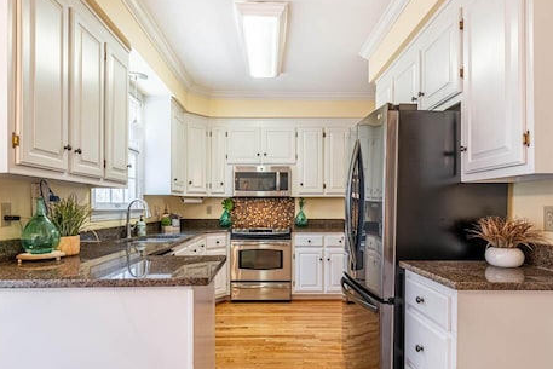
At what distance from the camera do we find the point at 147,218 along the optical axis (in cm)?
361

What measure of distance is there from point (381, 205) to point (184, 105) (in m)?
3.06

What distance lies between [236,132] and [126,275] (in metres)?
3.40

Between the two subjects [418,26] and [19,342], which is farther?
[418,26]

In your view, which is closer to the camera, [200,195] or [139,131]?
[139,131]

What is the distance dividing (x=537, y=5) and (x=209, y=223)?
408 cm

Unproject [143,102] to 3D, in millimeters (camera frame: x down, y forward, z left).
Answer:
(-878, 3775, 1435)

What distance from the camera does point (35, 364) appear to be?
1.23m

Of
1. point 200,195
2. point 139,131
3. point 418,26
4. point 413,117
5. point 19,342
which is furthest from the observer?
point 200,195

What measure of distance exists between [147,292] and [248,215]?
353 centimetres

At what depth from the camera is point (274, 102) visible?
181 inches

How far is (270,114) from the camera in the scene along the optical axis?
457cm

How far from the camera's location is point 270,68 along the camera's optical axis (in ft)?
11.4

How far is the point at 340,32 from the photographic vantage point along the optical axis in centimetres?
295

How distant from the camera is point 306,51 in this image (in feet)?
10.9

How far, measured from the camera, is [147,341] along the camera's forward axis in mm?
1235

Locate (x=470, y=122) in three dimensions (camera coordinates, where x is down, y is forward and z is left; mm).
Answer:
(-301, 1690, -957)

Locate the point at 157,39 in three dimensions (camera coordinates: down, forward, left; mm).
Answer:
(-1231, 3014, 1011)

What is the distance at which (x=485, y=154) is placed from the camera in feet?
5.12

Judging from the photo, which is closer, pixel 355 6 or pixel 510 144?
pixel 510 144

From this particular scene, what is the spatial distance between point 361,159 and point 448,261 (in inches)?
30.7

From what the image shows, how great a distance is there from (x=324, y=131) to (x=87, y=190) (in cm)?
298

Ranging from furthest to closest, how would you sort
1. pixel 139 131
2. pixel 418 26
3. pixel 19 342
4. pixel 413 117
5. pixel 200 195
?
pixel 200 195, pixel 139 131, pixel 418 26, pixel 413 117, pixel 19 342
